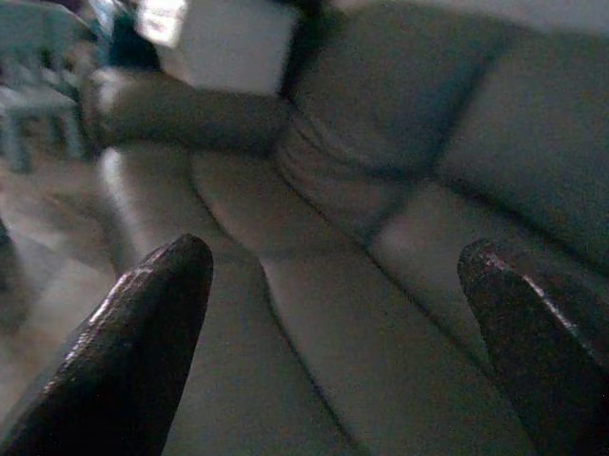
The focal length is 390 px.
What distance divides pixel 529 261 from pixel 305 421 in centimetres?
51.1

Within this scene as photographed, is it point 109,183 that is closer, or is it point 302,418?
point 302,418

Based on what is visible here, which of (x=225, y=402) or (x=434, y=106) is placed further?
(x=434, y=106)

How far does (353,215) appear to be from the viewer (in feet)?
3.238

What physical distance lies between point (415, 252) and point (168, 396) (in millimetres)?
819

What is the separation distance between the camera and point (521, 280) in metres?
0.075

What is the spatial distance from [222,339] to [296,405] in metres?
0.154

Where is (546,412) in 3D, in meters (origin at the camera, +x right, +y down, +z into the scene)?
(0.043, 0.034, 0.069)

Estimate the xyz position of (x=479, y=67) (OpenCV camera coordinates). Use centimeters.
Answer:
(37.5, -33.9, 83.6)

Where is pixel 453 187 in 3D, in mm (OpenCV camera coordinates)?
(328, -81, 860)

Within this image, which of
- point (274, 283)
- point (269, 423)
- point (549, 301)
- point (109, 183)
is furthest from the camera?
point (109, 183)

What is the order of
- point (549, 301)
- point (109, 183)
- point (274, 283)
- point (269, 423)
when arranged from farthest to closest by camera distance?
point (109, 183)
point (274, 283)
point (269, 423)
point (549, 301)

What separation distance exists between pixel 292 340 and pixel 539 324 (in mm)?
612

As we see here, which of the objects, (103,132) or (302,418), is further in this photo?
(103,132)

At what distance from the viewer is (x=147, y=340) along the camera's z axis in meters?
0.063

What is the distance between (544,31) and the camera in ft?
2.661

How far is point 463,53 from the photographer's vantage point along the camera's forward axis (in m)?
0.852

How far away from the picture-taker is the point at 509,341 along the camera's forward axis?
79 mm

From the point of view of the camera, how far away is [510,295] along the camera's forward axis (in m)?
0.078

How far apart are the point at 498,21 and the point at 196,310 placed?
1.013m

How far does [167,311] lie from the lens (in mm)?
72

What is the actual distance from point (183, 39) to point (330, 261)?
0.805 metres

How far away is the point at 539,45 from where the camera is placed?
0.786 metres
